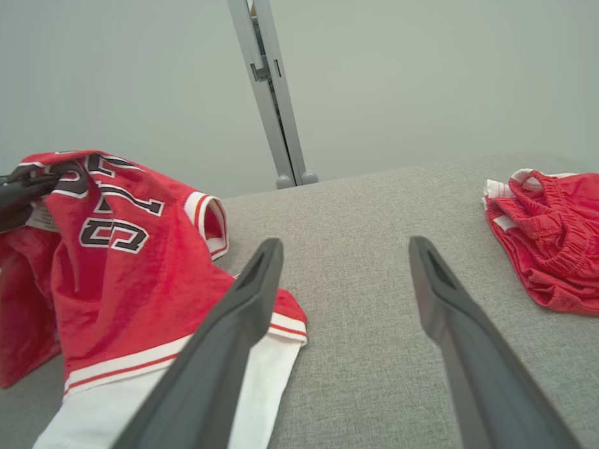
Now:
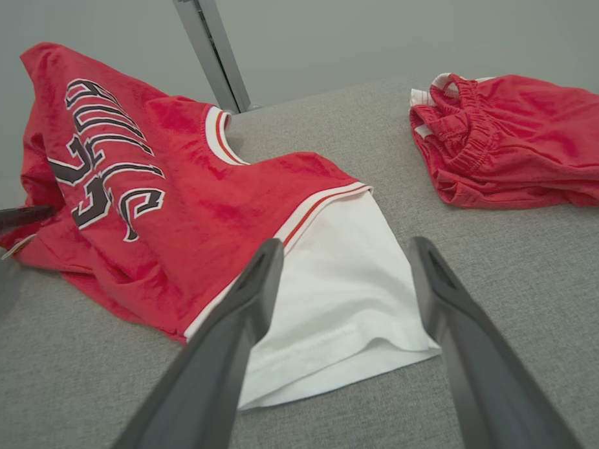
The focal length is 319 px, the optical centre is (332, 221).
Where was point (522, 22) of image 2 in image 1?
[573, 111]
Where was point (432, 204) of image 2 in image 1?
[523, 304]
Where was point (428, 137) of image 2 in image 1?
[510, 230]
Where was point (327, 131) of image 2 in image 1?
[398, 212]
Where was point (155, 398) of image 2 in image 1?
on the gripper
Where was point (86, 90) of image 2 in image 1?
moved
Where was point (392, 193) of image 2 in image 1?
[477, 288]
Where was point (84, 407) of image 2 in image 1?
out of view
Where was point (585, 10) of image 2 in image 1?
out of view
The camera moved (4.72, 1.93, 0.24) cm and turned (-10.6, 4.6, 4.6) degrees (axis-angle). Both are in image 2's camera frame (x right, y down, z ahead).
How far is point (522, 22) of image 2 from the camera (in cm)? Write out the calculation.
Same point in image 1: (573, 111)
Lens distortion: too large to triangulate
Depth ≈ 71.5 cm
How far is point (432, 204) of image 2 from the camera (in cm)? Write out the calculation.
Same point in image 1: (523, 304)
Lens distortion: small
Corrected for the turn = (523, 304) rotated by (10.6, -4.6, -4.6) degrees = (489, 228)
Shift in x = 489 − 432 = 57 px
Pixels from centre = 489 − 332 = 157 px
Depth = (focal length × move right − pixels from centre × move ahead) ÷ shift = (319 × 4.72 − 157 × 0.24) ÷ 57 = (1505.68 − 37.68) ÷ 57 = 1468 ÷ 57 = 25.8 cm
